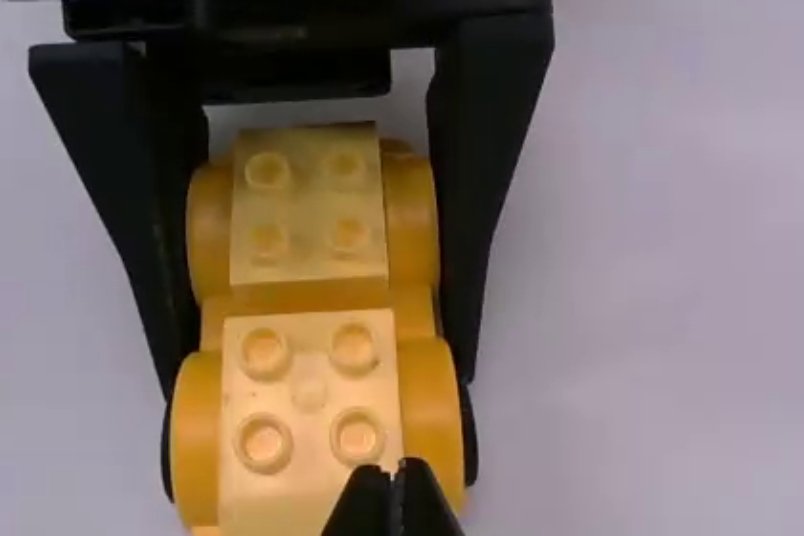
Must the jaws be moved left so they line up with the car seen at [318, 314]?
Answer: Yep
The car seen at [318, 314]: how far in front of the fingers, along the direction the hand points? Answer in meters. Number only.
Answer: 0.052
